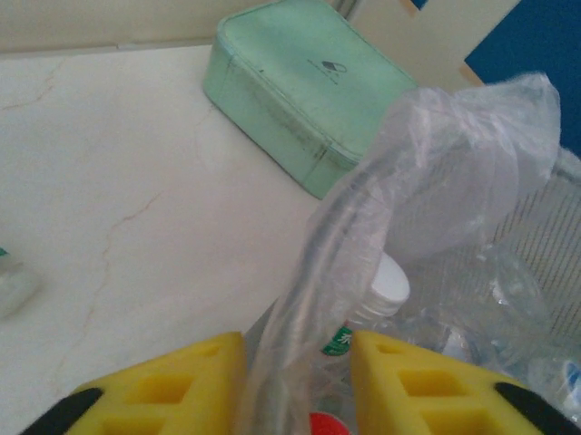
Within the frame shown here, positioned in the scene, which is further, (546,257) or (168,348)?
(168,348)

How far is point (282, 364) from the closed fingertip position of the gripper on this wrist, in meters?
0.023

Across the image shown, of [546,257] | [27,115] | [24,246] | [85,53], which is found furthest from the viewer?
[85,53]

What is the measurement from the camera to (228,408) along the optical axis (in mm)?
62

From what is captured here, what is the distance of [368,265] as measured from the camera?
0.090 m

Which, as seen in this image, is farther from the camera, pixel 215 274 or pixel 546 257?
pixel 215 274

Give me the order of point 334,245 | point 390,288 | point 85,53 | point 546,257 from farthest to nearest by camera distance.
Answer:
1. point 85,53
2. point 546,257
3. point 390,288
4. point 334,245

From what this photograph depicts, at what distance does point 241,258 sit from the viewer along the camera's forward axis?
1.276ft

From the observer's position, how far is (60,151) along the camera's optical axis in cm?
36.6

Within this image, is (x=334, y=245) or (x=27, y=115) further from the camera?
(x=27, y=115)

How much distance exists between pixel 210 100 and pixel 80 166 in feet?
0.616

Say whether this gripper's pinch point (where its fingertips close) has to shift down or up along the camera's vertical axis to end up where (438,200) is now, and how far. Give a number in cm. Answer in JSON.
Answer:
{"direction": "up", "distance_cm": 4.2}

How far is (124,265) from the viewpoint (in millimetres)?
339

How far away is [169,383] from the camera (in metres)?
0.070

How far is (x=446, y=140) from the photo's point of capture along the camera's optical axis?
126 millimetres

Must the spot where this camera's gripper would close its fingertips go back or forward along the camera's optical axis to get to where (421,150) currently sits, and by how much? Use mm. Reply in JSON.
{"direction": "forward", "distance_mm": 19}

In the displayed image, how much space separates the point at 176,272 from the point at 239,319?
0.078m

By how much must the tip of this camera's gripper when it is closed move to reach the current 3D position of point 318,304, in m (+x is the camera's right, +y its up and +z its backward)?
(0.005, 0.015, 0.013)

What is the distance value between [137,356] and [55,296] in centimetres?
8.7

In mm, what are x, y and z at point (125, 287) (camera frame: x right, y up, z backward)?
(-154, -66, -330)

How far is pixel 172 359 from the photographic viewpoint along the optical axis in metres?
0.075

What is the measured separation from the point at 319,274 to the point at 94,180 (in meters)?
0.354

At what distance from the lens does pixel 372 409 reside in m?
0.061

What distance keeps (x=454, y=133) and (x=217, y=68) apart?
37.6 cm

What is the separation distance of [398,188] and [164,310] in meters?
0.291

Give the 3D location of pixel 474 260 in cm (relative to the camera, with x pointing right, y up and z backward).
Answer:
(10.7, -2.6, -20.8)

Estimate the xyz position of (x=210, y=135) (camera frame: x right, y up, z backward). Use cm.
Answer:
(-10.2, 10.3, -45.1)
